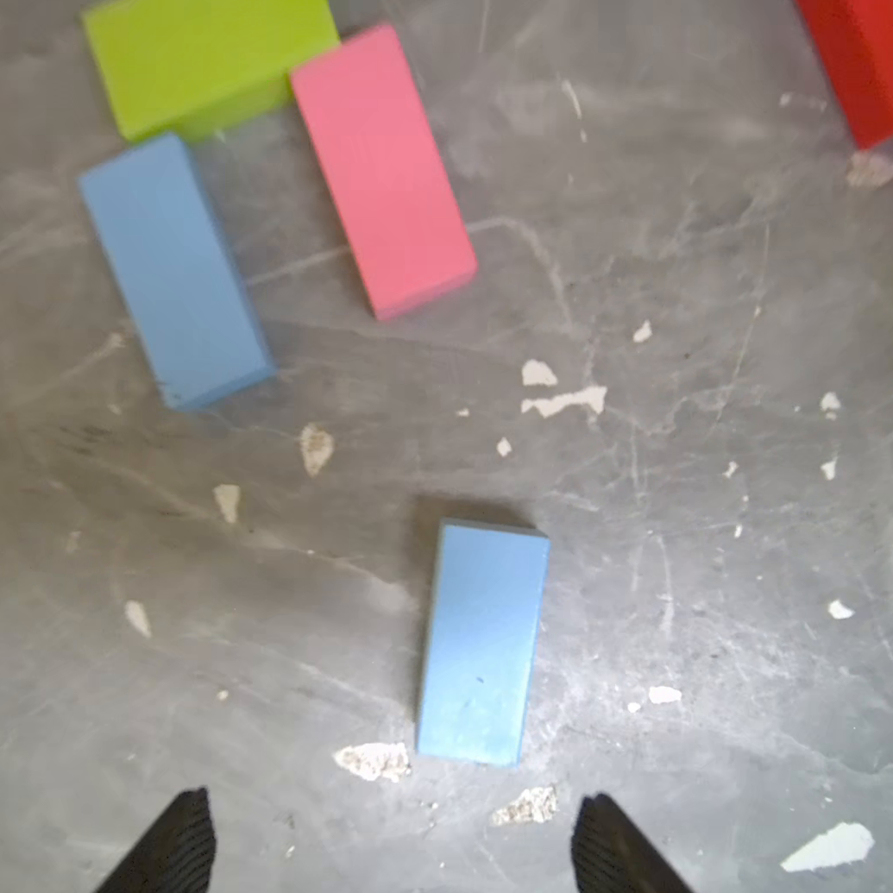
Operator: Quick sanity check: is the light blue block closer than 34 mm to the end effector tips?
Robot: No
